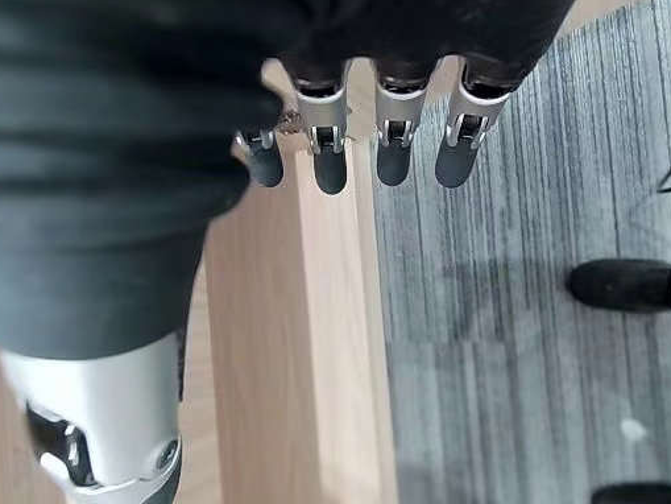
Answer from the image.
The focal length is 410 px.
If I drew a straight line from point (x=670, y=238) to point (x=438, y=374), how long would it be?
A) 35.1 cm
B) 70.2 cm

A)

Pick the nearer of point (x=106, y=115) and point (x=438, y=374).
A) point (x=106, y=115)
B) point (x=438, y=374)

A)

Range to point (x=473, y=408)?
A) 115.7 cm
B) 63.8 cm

B)

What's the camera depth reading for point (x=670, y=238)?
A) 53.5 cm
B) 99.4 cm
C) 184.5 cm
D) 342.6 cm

A)

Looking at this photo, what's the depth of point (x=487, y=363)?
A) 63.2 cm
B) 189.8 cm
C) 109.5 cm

A)

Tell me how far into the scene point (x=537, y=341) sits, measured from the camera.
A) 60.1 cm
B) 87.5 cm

A)

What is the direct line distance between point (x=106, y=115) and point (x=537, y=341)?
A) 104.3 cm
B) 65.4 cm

B)

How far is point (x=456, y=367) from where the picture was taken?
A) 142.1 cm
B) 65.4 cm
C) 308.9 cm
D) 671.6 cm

B)

